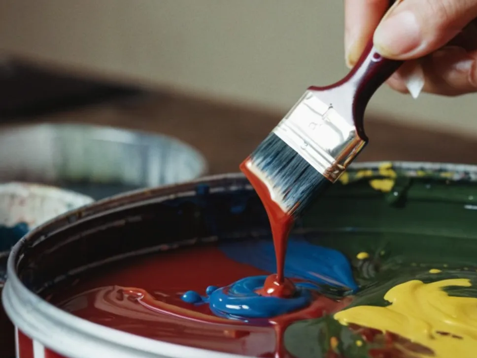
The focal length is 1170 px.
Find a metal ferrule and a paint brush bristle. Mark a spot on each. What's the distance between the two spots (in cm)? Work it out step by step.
Metal ferrule: at (320, 135), depth: about 56.1 cm
Paint brush bristle: at (286, 175), depth: about 56.3 cm
Difference across the image: about 2.5 cm
Depth difference = 56.3 - 56.1 = 0.2 cm
Total distance = sqrt(difference across the image^2 + depth difference^2) = sqrt(2.5^2 + 0.2^2) = 2.5 cm
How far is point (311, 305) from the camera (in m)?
0.546
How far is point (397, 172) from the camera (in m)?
0.660
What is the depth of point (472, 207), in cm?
65.6
